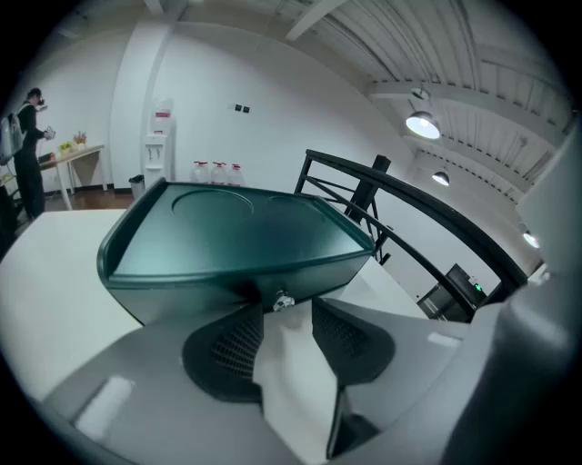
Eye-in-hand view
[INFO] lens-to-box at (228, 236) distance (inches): 4
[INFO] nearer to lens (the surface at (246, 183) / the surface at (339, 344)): surface at (339, 344)
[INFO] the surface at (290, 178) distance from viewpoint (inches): 94
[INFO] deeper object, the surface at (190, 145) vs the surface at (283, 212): surface at (190, 145)
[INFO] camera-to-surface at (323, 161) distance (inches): 37
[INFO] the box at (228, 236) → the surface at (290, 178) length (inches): 97
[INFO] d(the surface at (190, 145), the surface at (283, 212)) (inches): 95
